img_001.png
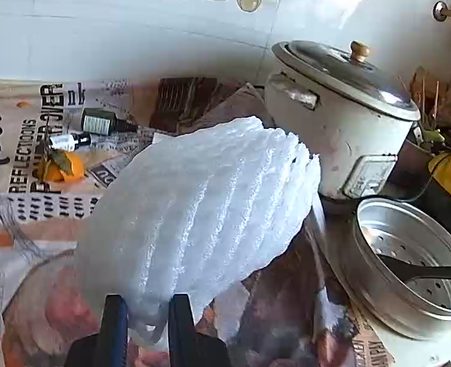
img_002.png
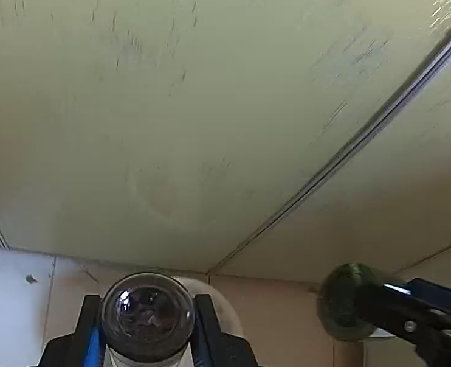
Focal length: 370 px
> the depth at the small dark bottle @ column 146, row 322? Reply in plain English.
The small dark bottle @ column 146, row 322 is at a depth of 96mm.
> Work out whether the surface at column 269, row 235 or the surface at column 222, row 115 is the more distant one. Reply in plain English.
Seen from the camera, of the surface at column 269, row 235 and the surface at column 222, row 115 the further one is the surface at column 269, row 235.
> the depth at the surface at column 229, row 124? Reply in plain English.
The image puts the surface at column 229, row 124 at a depth of 275mm.
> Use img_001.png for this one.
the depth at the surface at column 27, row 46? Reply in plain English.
Looking through the camera, the surface at column 27, row 46 is about 550mm away.
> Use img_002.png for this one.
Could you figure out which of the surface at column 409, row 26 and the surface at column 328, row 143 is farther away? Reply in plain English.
Between the surface at column 409, row 26 and the surface at column 328, row 143, the object deeper in the scene is the surface at column 328, row 143.
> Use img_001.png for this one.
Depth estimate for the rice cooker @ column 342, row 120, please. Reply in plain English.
The rice cooker @ column 342, row 120 appears at a camera distance of 465mm.
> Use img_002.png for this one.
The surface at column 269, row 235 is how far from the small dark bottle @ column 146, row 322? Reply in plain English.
The distance of the small dark bottle @ column 146, row 322 from the surface at column 269, row 235 is about 382mm.
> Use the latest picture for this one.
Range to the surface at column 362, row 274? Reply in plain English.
Measured from the camera, the surface at column 362, row 274 is 152mm away.
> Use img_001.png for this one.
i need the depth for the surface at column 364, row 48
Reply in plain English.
Looking through the camera, the surface at column 364, row 48 is about 512mm away.
